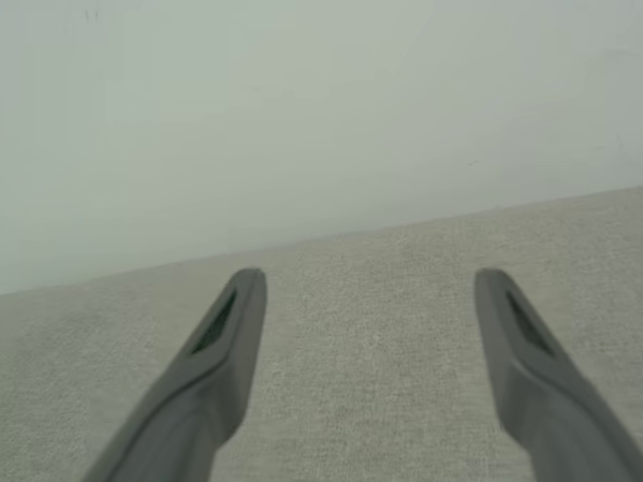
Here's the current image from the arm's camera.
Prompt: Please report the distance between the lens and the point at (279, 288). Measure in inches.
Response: 17in

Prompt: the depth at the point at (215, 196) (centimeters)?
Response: 71cm

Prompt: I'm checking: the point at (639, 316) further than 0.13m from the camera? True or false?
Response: true

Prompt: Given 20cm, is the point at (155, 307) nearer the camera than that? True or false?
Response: false

